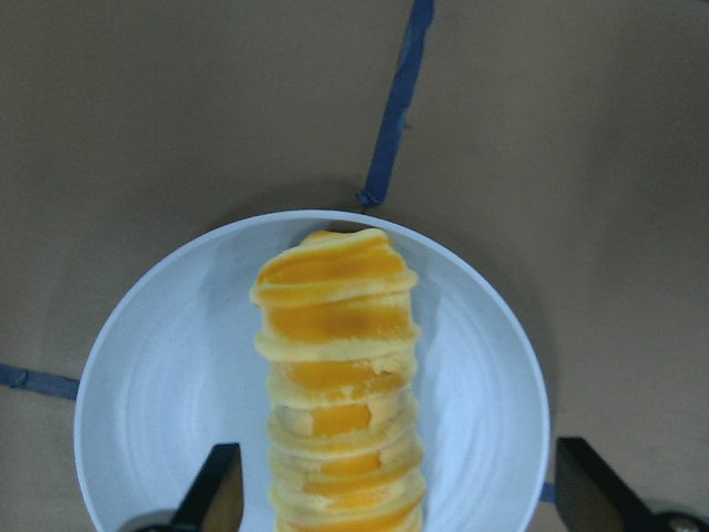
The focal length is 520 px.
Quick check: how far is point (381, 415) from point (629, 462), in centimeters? 14.1 centimetres
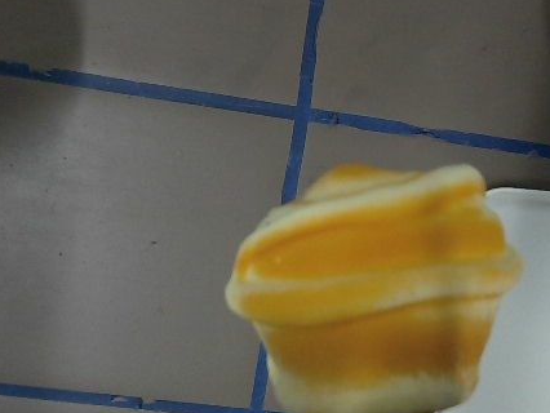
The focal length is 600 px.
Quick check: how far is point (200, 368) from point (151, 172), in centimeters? 15.5 centimetres
